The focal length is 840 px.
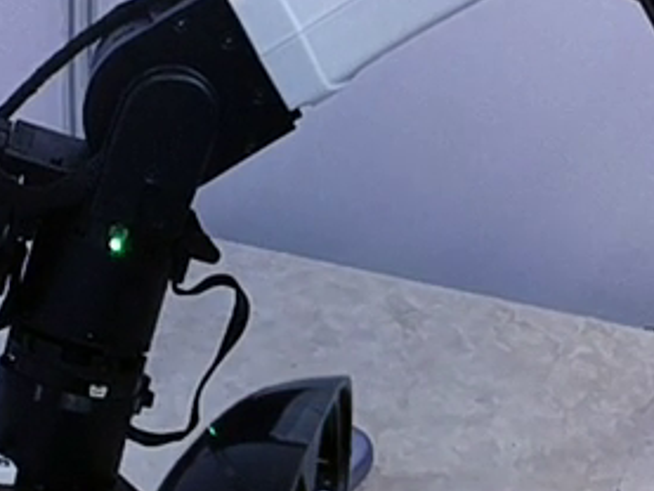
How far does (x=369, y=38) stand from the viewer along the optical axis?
0.29 meters

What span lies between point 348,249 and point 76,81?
362 millimetres

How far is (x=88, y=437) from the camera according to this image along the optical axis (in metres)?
0.30

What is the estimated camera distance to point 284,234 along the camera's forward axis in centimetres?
87.9

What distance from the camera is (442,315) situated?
0.68 meters

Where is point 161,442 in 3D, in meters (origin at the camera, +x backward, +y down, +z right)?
(-0.496, 0.119, -0.103)

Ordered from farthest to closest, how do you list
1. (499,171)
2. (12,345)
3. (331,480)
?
1. (499,171)
2. (12,345)
3. (331,480)

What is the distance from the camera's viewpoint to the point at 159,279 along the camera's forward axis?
302 mm

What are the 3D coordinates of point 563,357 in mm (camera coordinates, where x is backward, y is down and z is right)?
(-621, 86, 181)

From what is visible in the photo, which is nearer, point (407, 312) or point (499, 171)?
point (407, 312)

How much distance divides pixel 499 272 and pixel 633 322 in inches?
5.47

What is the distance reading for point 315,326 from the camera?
650 millimetres

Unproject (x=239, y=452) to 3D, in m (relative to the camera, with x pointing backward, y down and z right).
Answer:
(-0.089, 0.022, -0.010)

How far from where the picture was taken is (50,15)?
2.790 ft

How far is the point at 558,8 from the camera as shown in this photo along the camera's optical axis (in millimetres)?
693

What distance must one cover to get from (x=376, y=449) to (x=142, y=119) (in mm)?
295

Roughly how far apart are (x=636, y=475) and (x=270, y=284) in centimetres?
35.8

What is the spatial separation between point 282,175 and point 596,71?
333 mm

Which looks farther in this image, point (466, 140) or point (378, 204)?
point (378, 204)

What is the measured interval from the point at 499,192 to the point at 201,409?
0.37 metres

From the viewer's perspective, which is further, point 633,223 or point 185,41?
point 633,223

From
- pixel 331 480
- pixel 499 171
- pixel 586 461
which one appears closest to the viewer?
pixel 331 480

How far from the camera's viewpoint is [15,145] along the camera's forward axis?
28.2 centimetres
